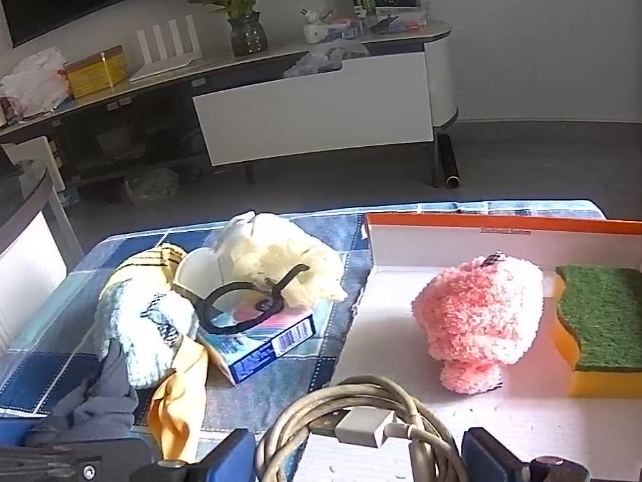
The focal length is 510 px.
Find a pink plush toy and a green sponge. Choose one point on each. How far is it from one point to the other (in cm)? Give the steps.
Pink plush toy: at (479, 311), depth ≈ 27.3 cm
Green sponge: at (603, 302), depth ≈ 30.3 cm
Offset in the image plane ≈ 9.4 cm
Depth offset = 30.3 - 27.3 = 3.0 cm
Straight-line distance = √(offset in the image plane² + depth offset²) = √(9.4² + 3.0²) = 9.9 cm
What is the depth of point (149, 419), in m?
0.318
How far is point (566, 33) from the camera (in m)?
1.343
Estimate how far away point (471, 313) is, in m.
0.274
